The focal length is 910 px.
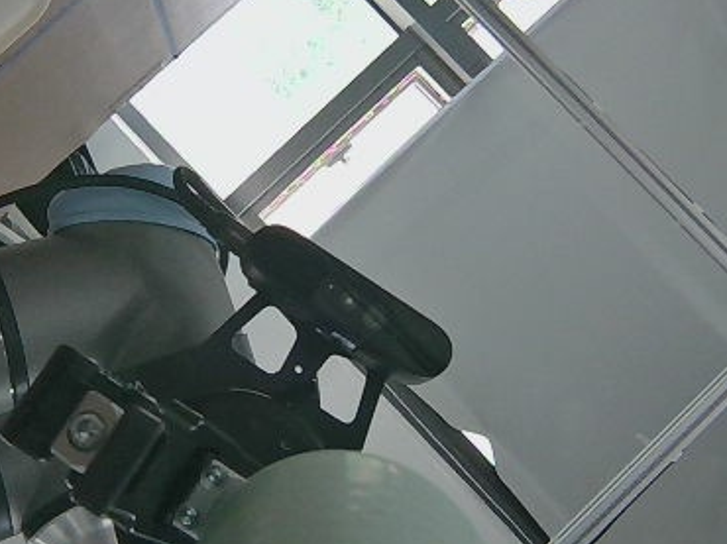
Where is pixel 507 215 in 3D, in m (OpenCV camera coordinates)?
(0.397, -0.158, 2.578)

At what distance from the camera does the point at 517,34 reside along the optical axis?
1378 mm

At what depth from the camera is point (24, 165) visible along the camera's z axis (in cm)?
120.4

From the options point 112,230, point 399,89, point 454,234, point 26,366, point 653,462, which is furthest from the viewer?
point 399,89

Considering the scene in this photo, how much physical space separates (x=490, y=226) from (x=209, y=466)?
240.1 centimetres

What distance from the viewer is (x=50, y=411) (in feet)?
0.632

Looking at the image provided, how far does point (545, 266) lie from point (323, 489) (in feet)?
8.122

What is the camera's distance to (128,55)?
1173 mm

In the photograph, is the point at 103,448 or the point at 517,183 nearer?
the point at 103,448

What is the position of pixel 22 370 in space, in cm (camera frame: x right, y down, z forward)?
(-14.5, 4.2, 37.7)

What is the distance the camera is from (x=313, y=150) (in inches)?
108.18

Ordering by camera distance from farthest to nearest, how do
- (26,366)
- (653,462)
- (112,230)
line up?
(653,462) > (112,230) > (26,366)

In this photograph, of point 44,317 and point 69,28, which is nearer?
point 44,317

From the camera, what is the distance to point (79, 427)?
193 millimetres

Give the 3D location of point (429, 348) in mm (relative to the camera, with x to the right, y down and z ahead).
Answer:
(24, 28, 339)

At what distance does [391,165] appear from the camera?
255.0 centimetres

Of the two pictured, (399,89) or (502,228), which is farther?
(399,89)

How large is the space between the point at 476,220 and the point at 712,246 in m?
1.191

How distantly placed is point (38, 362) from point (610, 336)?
7.770 feet

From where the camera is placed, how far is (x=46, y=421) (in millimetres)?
192

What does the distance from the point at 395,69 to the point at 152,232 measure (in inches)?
96.43

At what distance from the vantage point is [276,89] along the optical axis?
276.2cm
